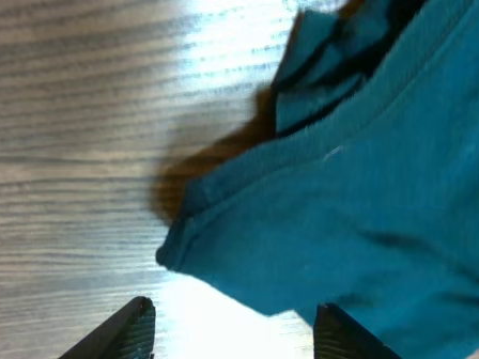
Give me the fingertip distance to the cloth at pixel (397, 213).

0.128 m.

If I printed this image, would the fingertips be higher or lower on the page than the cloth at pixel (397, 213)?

Lower.

